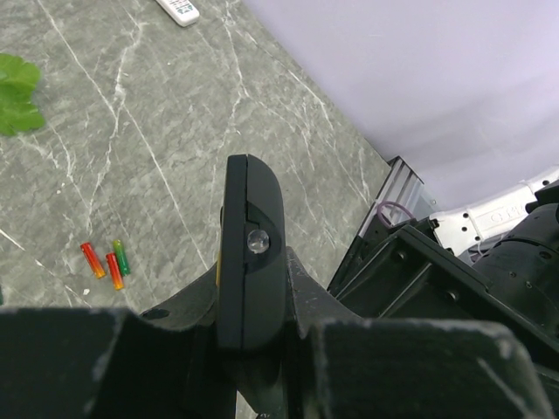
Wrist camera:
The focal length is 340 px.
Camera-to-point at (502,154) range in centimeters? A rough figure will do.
I'd estimate 68 cm.
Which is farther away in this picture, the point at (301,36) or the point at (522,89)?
The point at (301,36) sits farther back.
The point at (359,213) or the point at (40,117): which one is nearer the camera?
Going with the point at (40,117).
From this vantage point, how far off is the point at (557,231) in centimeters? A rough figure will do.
It's roughly 21 cm from the lens.
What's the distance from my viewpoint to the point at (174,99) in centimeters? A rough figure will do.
53 cm.
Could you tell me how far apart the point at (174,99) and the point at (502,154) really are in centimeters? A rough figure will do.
That's roughly 63 cm.
